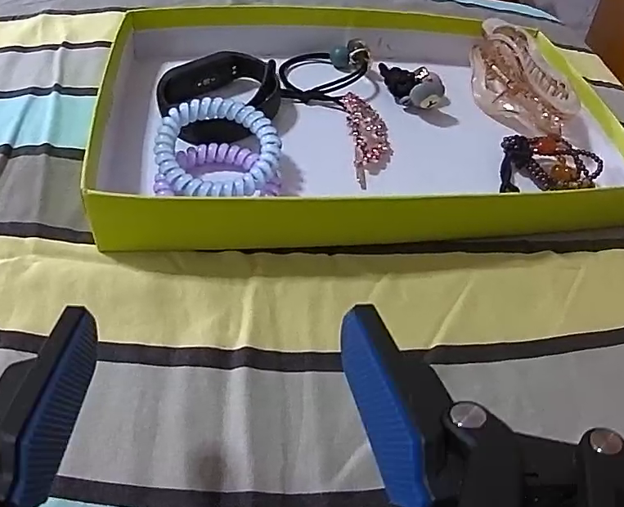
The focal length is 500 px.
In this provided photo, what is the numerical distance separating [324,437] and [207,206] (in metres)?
0.090

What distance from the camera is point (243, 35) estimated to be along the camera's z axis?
0.907 ft

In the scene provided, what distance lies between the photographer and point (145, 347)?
0.561 feet

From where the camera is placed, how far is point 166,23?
26.1 cm

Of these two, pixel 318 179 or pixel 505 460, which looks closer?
pixel 505 460

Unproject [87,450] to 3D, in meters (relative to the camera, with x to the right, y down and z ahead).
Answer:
(-0.070, 0.067, 0.145)

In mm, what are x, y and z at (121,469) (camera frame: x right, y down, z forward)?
(-57, 72, 143)

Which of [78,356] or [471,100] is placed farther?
[471,100]

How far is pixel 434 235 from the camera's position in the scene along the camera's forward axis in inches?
8.38

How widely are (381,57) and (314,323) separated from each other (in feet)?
0.642

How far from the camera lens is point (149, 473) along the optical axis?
14.5 centimetres

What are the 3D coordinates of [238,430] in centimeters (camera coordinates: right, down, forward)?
(-2.2, 5.9, 15.9)

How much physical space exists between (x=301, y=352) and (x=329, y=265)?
0.134 ft

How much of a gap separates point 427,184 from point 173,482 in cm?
17.2

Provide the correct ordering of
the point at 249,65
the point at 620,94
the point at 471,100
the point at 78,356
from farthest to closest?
the point at 620,94 > the point at 471,100 > the point at 249,65 > the point at 78,356

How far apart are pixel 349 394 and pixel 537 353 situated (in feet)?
0.273

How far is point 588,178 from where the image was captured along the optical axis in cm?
24.2

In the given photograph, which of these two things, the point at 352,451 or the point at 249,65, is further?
the point at 249,65

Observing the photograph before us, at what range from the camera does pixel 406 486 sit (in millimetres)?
79

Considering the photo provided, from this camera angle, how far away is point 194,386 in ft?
0.544

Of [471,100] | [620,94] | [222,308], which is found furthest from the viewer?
[620,94]

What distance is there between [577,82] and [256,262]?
0.235 metres

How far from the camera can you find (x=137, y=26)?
258 mm
